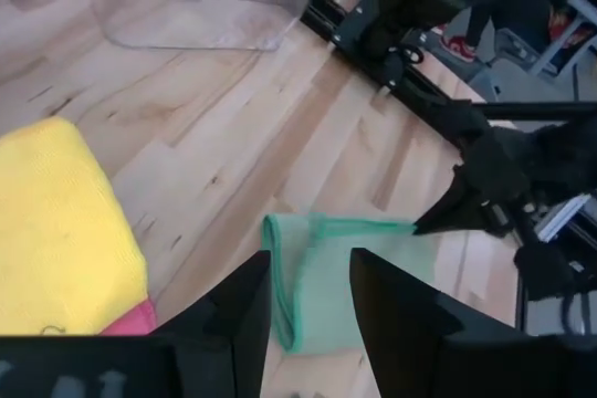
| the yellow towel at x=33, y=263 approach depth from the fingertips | 65 mm. |
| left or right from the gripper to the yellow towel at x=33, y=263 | Left. |
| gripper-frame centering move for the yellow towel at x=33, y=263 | Left 136 mm and down 37 mm. |
